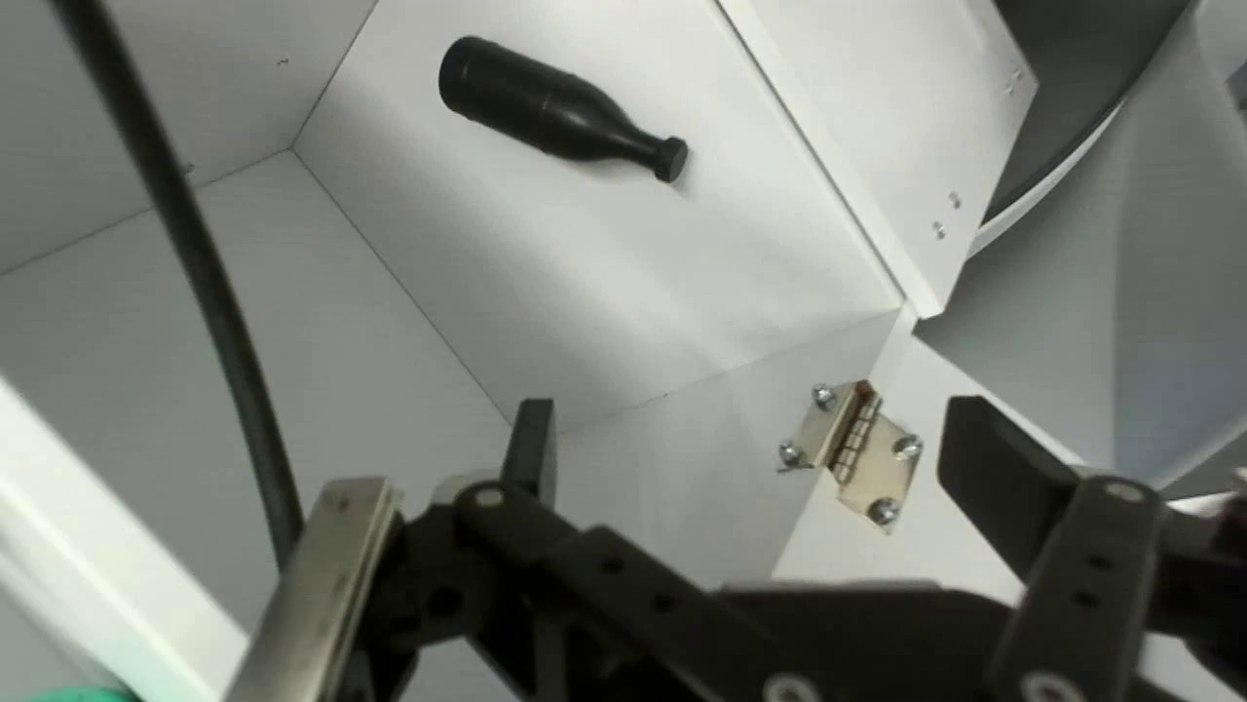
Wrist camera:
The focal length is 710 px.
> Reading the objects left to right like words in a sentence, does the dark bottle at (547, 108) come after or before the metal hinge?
before
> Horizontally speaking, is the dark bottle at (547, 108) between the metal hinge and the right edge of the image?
no
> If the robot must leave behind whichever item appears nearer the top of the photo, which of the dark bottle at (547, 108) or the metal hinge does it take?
the metal hinge
